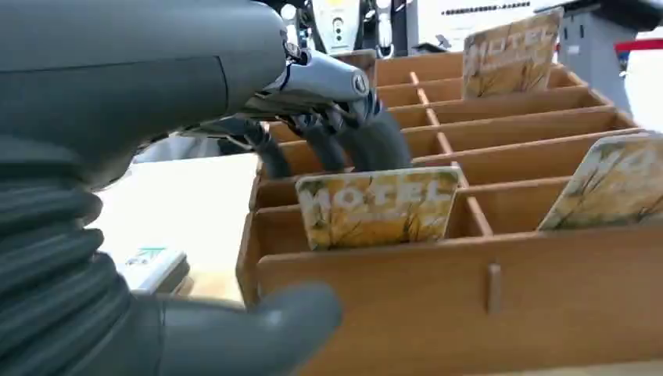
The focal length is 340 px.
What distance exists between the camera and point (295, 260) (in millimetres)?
135

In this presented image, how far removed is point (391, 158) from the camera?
0.454ft

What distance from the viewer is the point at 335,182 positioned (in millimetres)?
111

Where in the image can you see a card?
(378, 205)

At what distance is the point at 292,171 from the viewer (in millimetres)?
196

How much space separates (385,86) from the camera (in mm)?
233
